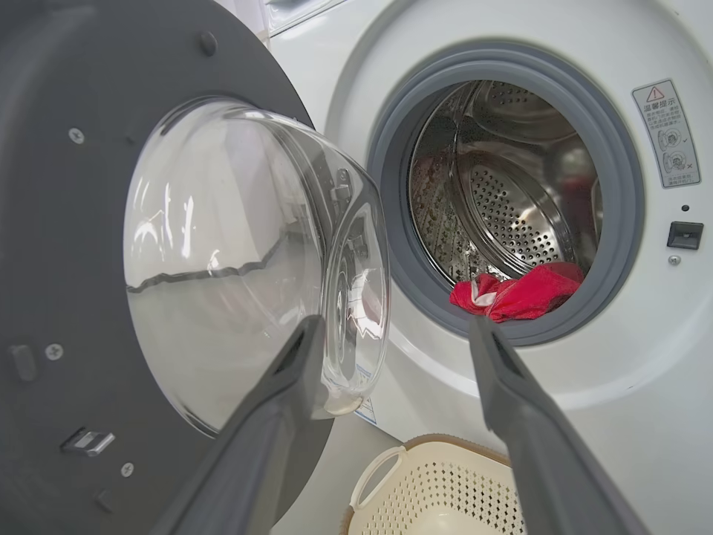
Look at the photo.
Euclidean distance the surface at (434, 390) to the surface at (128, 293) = 17.4 in
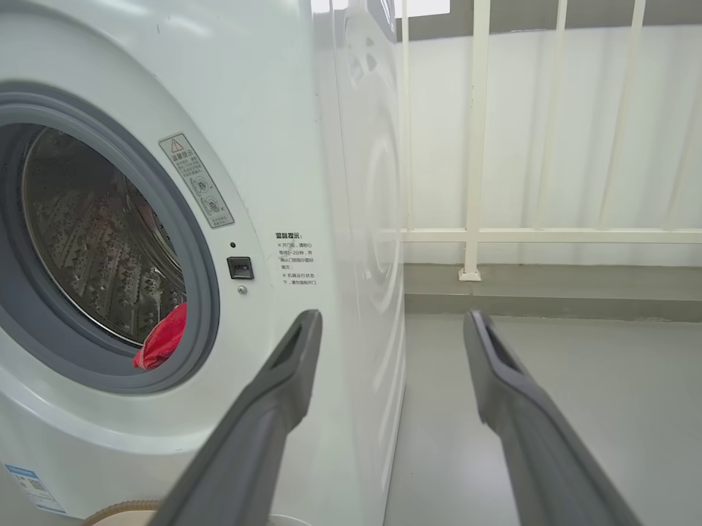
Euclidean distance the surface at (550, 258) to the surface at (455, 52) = 27.7 in
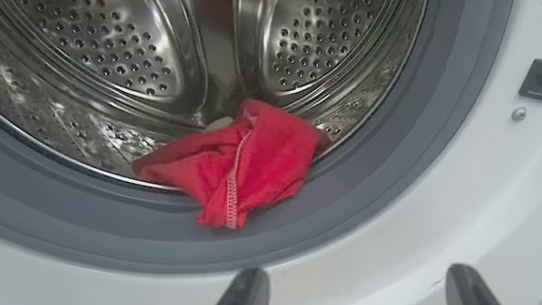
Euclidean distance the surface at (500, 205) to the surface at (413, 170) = 2.9 in
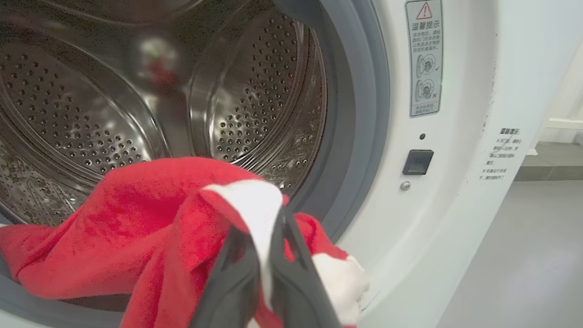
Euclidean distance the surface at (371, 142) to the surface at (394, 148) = 1.0 in
